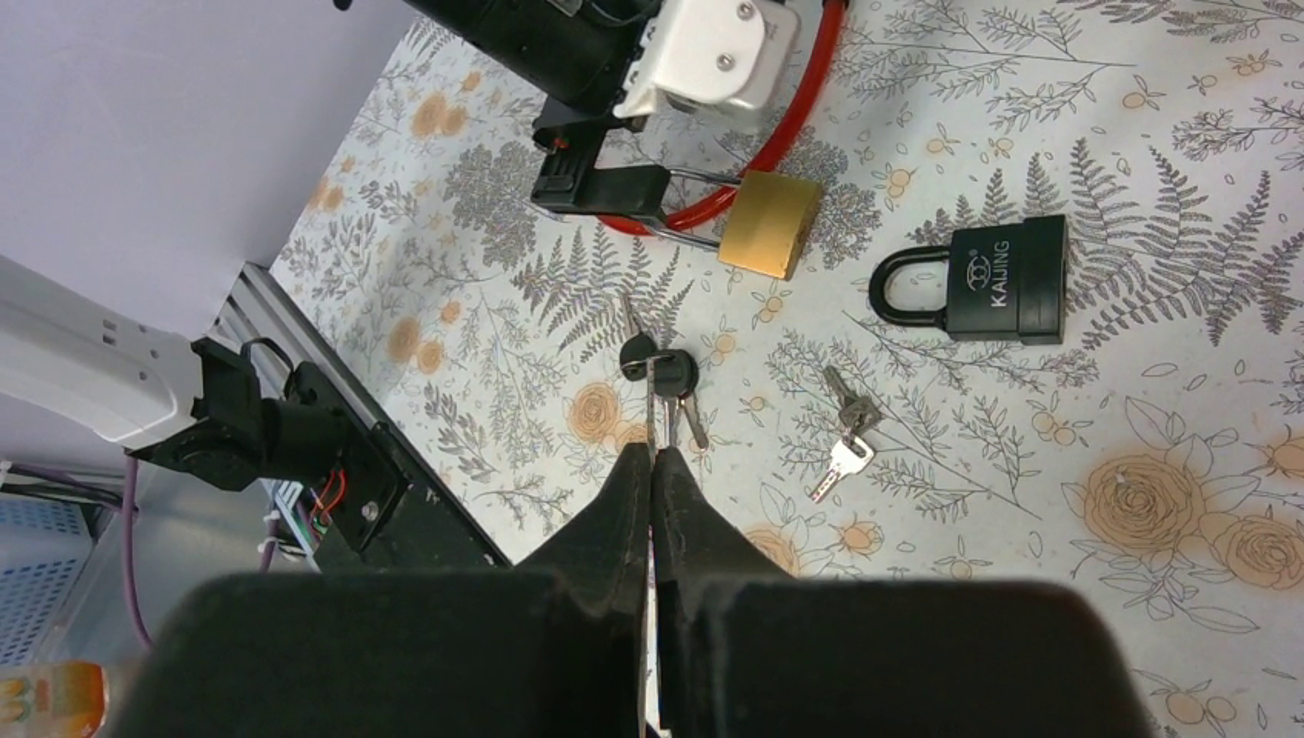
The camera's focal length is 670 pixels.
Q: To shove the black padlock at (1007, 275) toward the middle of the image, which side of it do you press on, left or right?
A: right
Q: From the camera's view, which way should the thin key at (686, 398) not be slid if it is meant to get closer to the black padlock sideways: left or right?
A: left
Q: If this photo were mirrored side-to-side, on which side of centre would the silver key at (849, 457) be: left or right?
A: left
